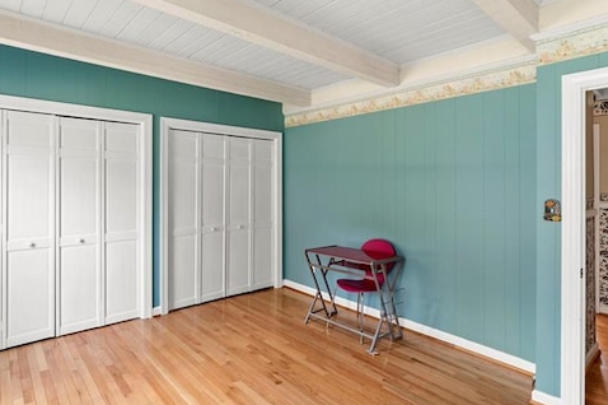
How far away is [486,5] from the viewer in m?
1.96

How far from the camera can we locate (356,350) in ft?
10.6

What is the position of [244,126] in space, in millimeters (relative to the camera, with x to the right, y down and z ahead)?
(-768, -978, 4502)

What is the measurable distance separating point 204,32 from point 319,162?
226 cm

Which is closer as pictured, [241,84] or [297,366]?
[297,366]

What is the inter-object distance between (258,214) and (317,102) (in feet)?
5.40

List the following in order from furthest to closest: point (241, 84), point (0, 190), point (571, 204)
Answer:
point (241, 84) > point (0, 190) > point (571, 204)

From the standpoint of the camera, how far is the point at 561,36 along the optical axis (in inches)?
90.4

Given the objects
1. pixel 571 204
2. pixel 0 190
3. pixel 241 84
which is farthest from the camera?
pixel 241 84

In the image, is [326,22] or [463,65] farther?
[463,65]

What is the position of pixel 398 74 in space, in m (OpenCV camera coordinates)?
(0.92, -1.27, 3.55)

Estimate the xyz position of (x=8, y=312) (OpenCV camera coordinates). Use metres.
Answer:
(-2.53, 0.93, 2.95)

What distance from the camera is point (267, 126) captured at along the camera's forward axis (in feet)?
15.7

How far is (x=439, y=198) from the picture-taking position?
3.44 meters

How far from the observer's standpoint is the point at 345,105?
13.7 ft

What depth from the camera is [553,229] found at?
2427 millimetres

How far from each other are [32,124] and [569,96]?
4.05m

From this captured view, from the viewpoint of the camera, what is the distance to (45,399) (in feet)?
7.69

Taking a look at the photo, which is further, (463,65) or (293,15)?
(463,65)

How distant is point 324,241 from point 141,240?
2.14 meters

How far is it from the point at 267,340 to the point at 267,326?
0.33m

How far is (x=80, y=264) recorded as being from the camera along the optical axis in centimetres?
333

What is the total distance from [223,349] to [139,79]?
9.05ft
